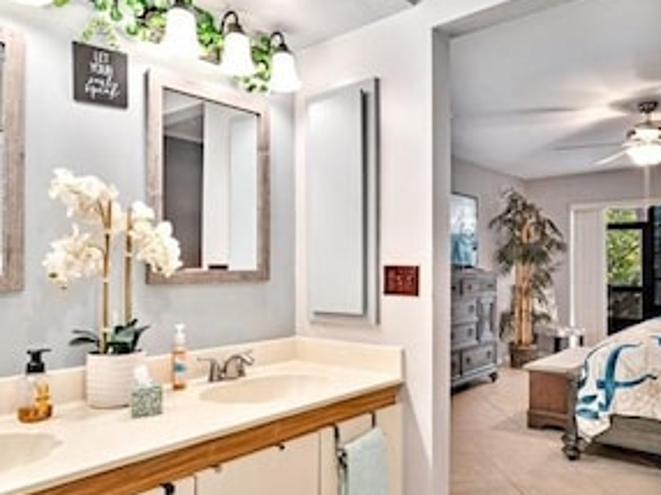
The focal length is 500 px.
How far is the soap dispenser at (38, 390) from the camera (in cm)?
144.7
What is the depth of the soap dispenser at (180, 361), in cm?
181.5
